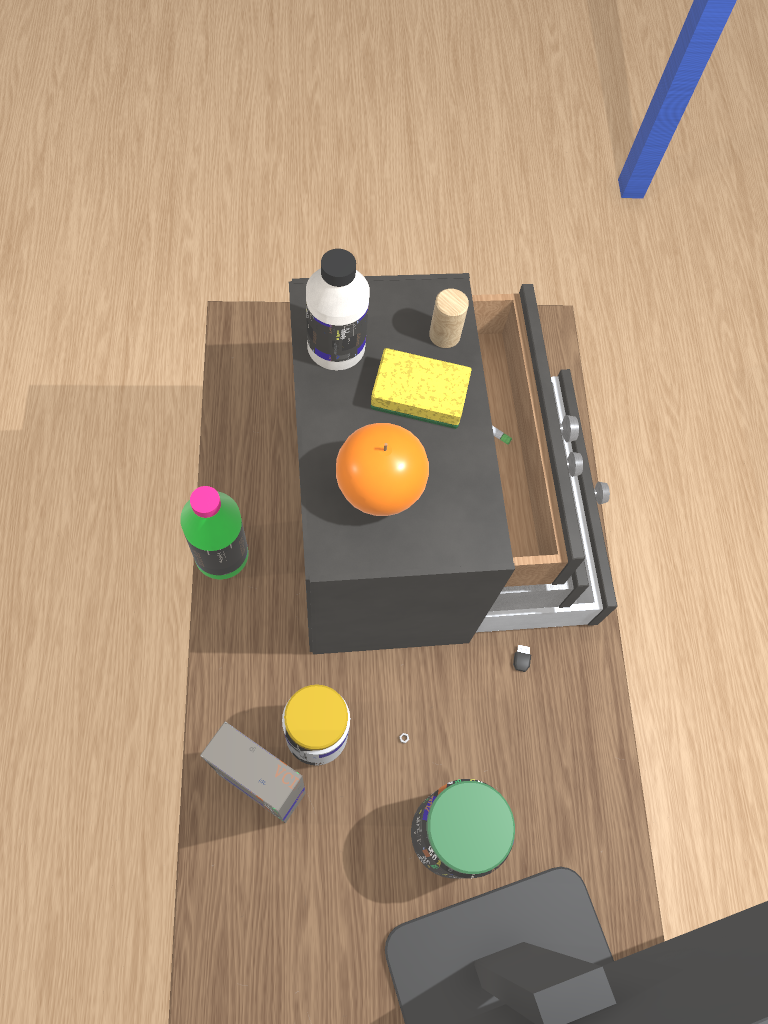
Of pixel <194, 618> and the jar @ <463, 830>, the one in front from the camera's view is the jar @ <463, 830>.
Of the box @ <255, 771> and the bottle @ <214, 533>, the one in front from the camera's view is the box.
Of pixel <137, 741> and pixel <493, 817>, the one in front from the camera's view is pixel <493, 817>.
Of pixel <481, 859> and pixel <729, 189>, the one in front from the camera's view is pixel <481, 859>.
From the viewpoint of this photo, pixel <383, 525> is 77.6 centimeters away.
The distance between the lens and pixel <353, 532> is 77.1 centimeters.
